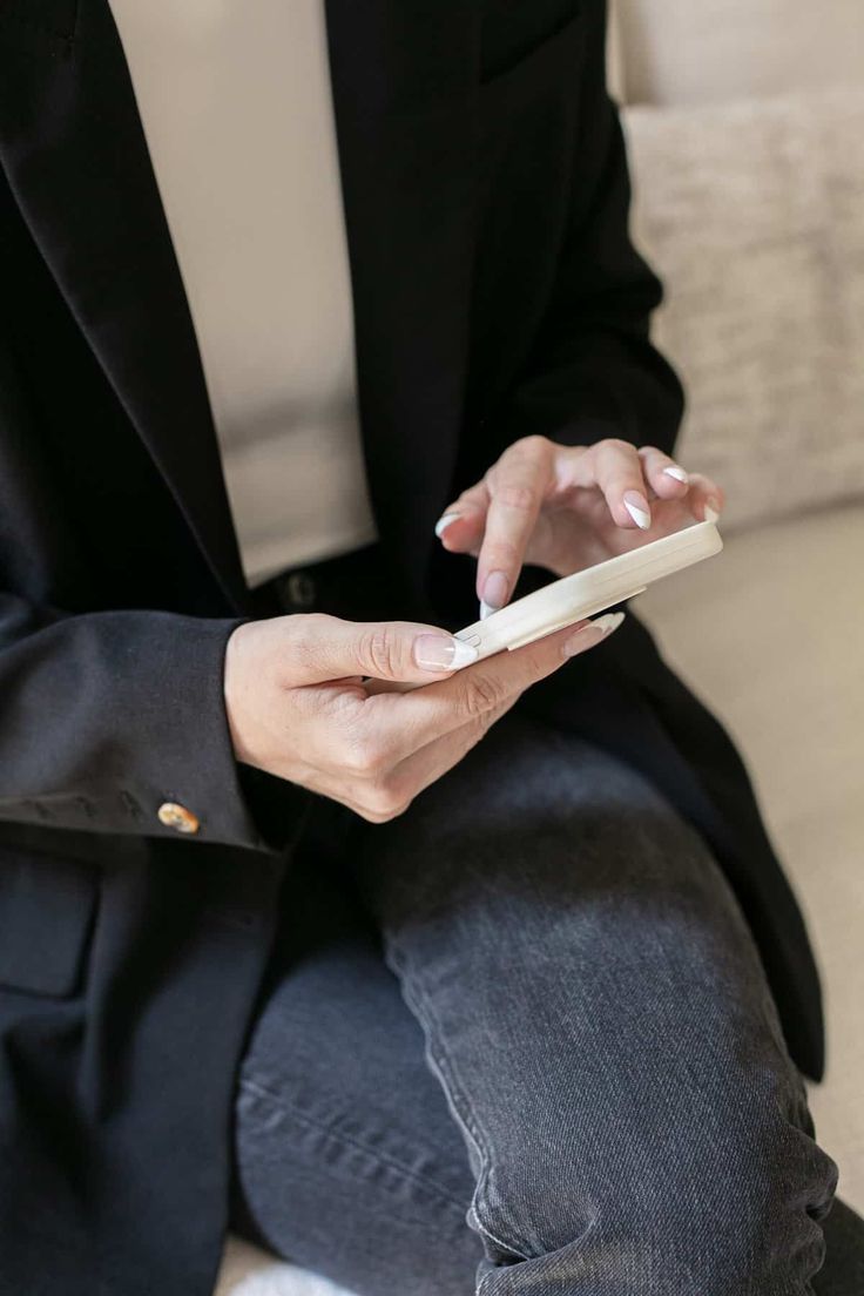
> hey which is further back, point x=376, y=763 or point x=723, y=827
Point x=723, y=827
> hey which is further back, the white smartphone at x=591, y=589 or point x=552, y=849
Point x=552, y=849
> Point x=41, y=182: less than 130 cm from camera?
Yes
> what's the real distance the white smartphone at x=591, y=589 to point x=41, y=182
31.2 cm
